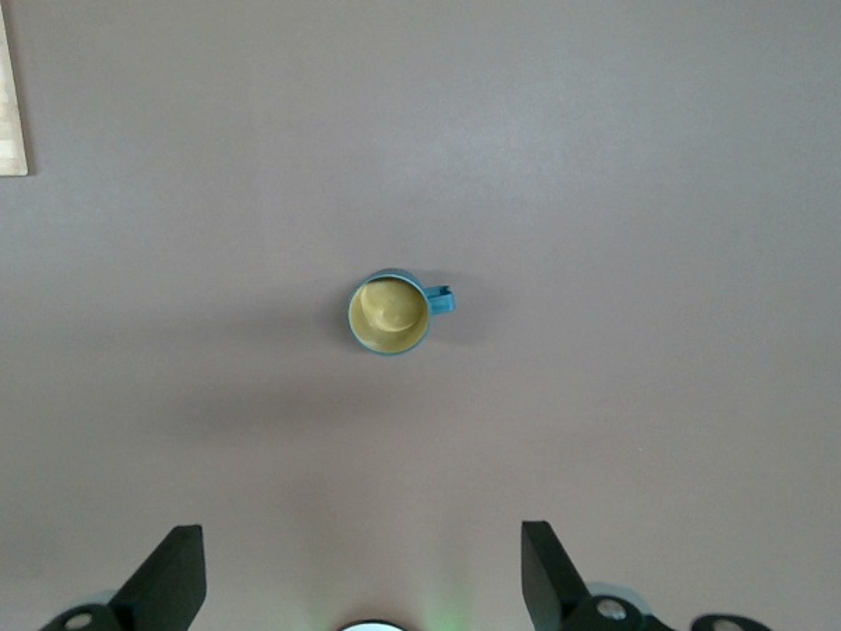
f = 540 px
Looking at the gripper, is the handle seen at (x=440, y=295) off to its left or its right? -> right
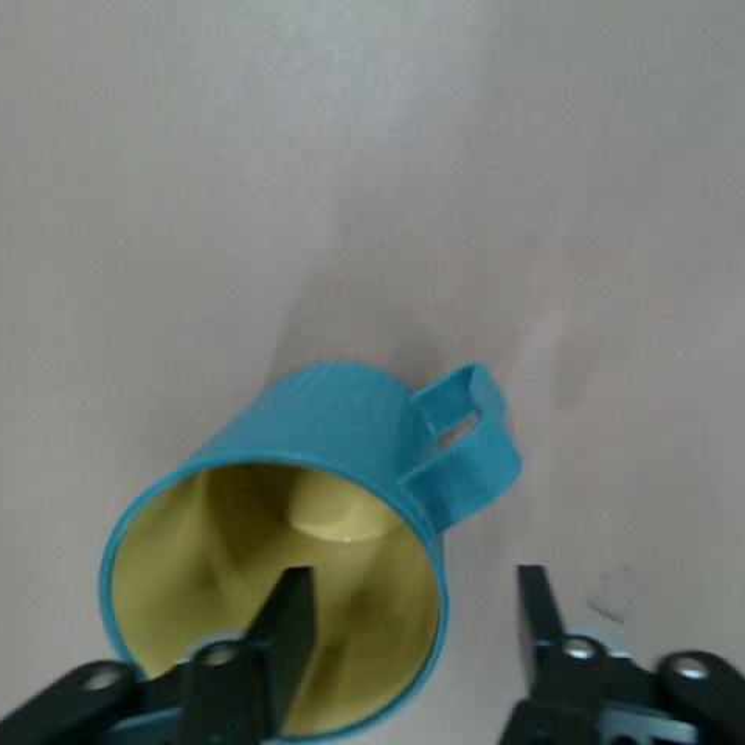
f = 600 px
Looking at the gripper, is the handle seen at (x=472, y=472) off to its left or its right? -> right
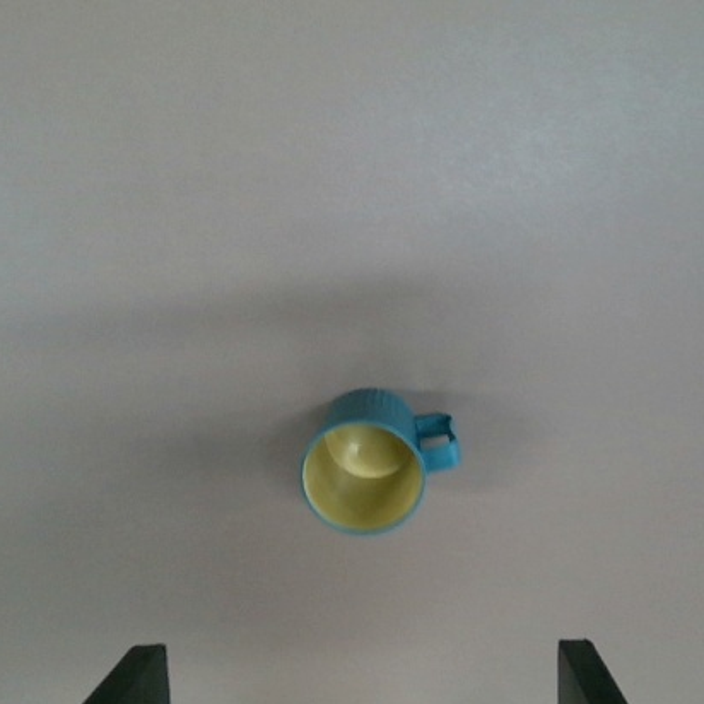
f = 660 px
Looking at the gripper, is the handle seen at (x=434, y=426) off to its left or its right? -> right
